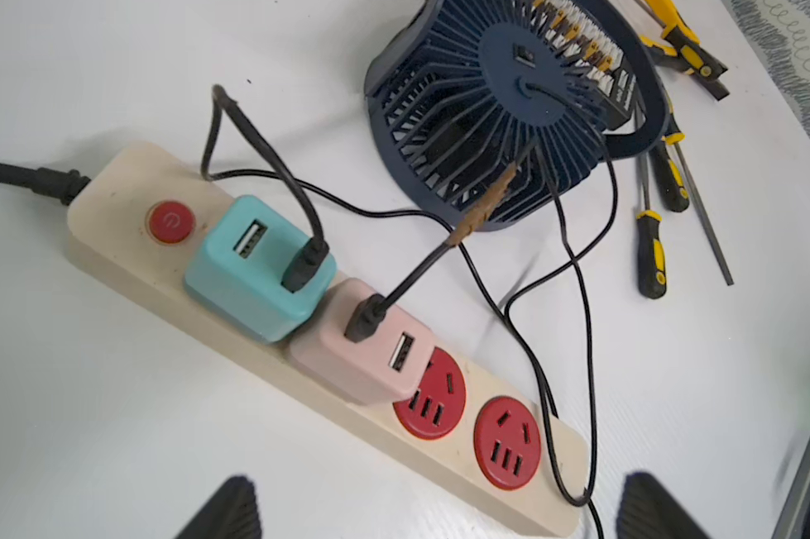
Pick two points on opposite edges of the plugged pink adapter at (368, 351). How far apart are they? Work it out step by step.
Actual size ≈ 4.3 cm
Edge pixels: (315, 314), (418, 387)
Apparent size = √((418 − 315)² + (387 − 314)²) = 126 px
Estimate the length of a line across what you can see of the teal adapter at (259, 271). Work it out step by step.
Actual size ≈ 4.0 cm
Edge pixels: (207, 235), (314, 309)
Apparent size = √((314 − 207)² + (309 − 235)²) = 130 px
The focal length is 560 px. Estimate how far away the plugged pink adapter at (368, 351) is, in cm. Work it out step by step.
Depth = focal length × actual size / apparent size = 560 × 4.3 / 126 = 19.1 cm
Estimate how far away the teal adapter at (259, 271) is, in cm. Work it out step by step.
Depth = focal length × actual size / apparent size = 560 × 4.0 / 130 = 17.2 cm
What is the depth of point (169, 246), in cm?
21.2
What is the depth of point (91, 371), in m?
0.209
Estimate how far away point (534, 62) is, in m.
0.309
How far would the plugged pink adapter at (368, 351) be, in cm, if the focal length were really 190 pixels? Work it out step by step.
Depth = focal length × actual size / apparent size = 190 × 4.3 / 126 = 6.5 cm
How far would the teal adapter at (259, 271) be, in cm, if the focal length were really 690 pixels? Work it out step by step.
Depth = focal length × actual size / apparent size = 690 × 4.0 / 130 = 21.2 cm
